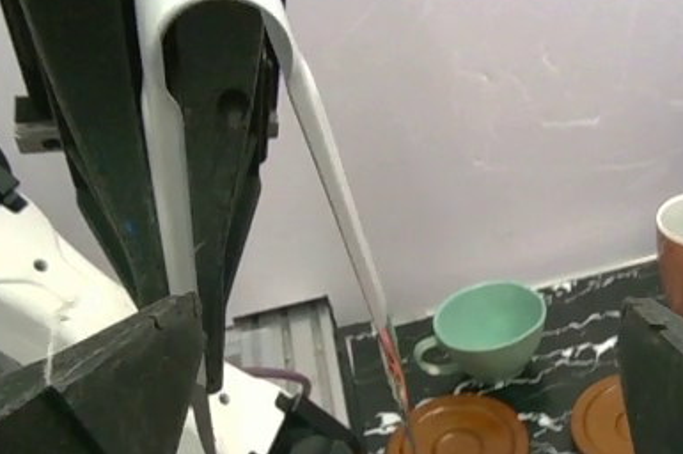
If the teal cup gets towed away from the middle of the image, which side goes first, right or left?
right

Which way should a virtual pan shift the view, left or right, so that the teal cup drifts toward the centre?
right

